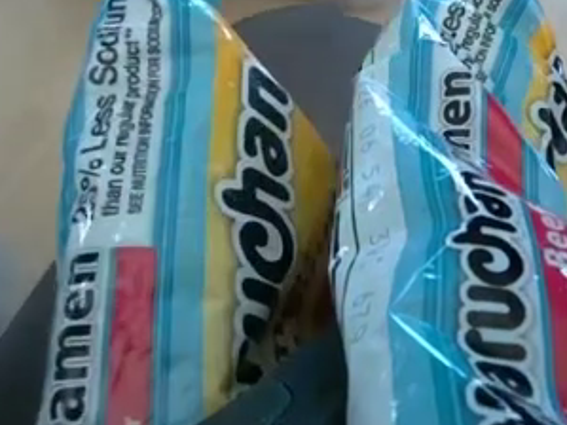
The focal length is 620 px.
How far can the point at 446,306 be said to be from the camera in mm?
62

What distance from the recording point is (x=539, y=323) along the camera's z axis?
0.059 metres

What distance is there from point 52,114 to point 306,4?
0.108 meters

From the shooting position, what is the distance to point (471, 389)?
5.6 centimetres

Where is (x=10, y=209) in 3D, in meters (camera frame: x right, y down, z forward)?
(-0.087, -0.001, 0.218)

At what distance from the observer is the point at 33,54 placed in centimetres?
25.2

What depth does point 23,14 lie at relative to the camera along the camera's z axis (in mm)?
263

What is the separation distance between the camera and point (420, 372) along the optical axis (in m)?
0.058

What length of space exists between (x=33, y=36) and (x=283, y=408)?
23.0 cm

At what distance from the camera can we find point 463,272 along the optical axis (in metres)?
0.064

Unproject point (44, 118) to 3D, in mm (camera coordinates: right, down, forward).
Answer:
(-83, -34, 237)

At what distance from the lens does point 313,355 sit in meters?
0.081

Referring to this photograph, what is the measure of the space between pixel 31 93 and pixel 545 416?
0.230 meters

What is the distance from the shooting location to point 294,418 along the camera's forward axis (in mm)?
64

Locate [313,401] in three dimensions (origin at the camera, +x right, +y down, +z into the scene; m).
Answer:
(0.004, 0.021, 0.068)
